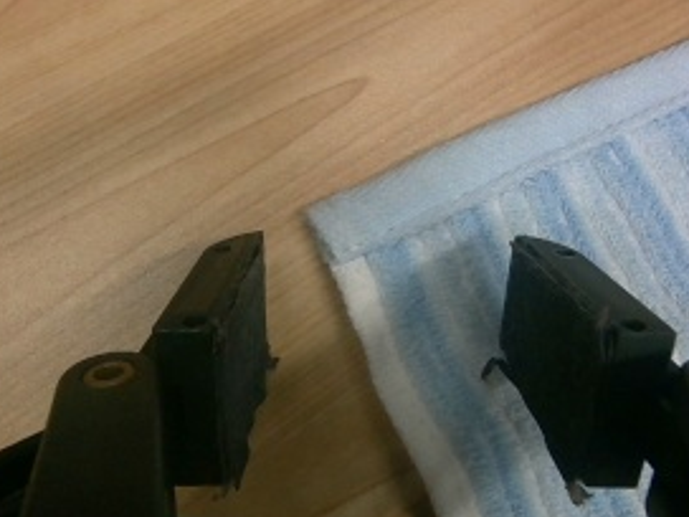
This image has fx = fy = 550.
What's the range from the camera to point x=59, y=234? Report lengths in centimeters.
around 11.2 centimeters
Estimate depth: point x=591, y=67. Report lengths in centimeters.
around 12.8 centimeters
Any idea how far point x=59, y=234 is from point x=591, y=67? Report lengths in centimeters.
around 12.3 centimeters
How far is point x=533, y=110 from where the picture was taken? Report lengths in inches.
around 4.9 inches
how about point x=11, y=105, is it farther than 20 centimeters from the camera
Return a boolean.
false
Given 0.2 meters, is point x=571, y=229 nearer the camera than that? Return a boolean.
true
